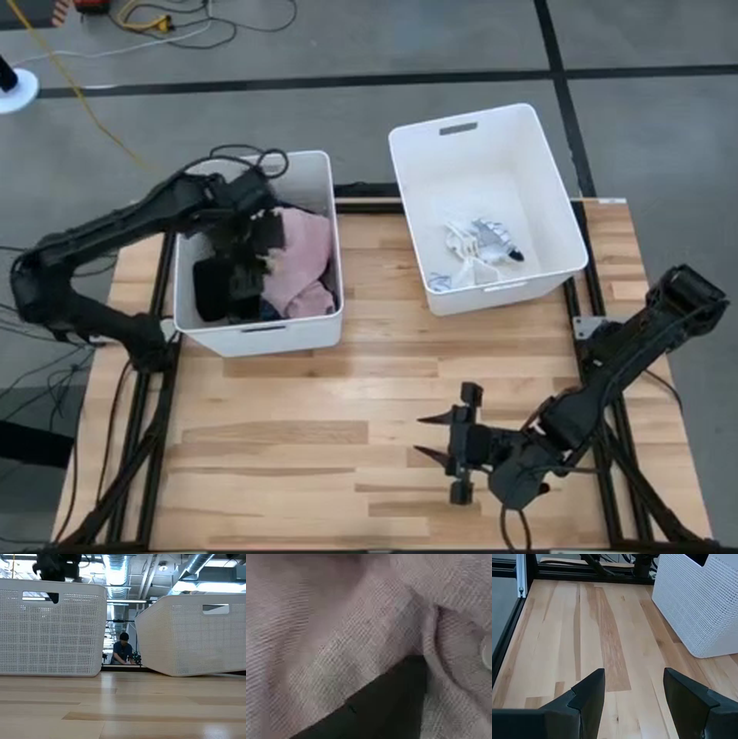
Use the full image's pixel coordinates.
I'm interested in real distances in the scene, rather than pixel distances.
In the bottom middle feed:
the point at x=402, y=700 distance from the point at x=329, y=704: 50 mm
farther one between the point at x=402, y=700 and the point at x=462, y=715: the point at x=462, y=715
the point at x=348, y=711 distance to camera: 74 mm
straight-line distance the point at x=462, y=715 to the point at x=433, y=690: 11 mm
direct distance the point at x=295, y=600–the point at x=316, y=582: 9 mm
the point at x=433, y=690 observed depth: 114 mm
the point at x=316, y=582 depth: 137 mm
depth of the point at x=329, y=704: 125 mm
